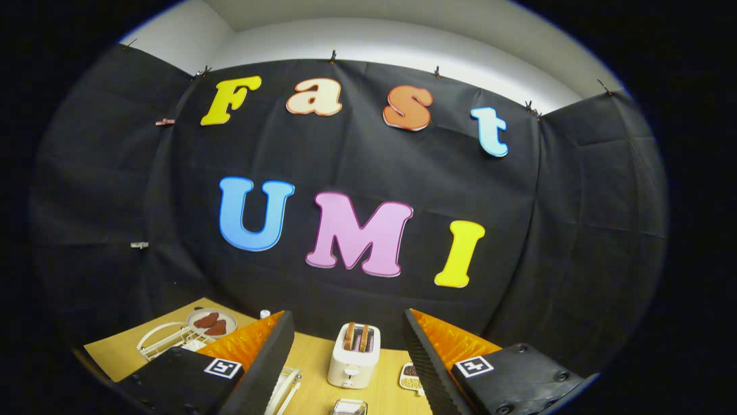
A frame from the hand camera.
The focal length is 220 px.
### In this photo, does the spot at pixel 208,290 lie less than 310 mm from the point the shot was taken from?
No

### For this image, determine the depth of the spot at pixel 339,230.
Around 772 mm

### What's the depth of the spot at pixel 262,68 in this frame?
Around 792 mm

### What's the straight distance from the spot at pixel 374,91 over to the spot at pixel 423,201?
Around 541 mm

### How far does the spot at pixel 423,201 lie from the point of view of this shot?
Around 785 mm

